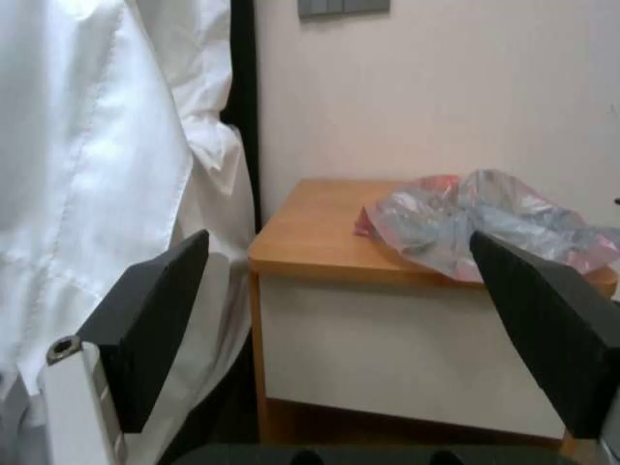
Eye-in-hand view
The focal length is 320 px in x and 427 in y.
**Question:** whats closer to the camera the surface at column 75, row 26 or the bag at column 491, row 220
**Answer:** surface at column 75, row 26

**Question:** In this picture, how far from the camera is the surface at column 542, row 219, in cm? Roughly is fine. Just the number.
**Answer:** 36

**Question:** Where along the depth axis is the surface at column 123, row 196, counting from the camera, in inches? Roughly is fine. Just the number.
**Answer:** 5

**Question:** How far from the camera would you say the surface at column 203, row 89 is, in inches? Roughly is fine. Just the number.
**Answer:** 19

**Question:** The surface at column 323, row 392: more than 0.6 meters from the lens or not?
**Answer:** No

